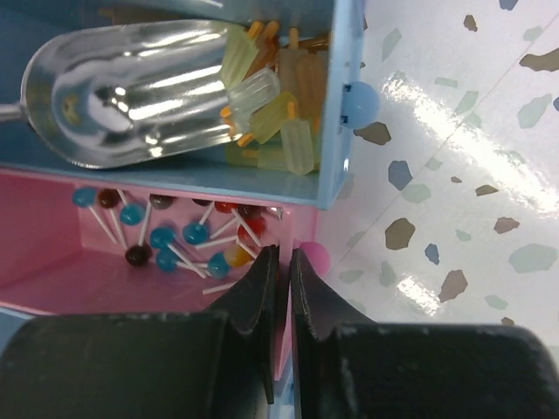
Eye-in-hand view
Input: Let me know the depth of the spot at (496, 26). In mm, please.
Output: Approx. 153 mm.
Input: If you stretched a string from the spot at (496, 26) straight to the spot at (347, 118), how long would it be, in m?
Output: Approx. 0.086 m.
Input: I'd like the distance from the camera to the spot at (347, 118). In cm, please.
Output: Approx. 13.8 cm.
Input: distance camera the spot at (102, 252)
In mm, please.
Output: Approx. 235 mm.
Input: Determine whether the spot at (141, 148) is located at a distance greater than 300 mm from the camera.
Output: No.
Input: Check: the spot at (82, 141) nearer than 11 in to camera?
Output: Yes.
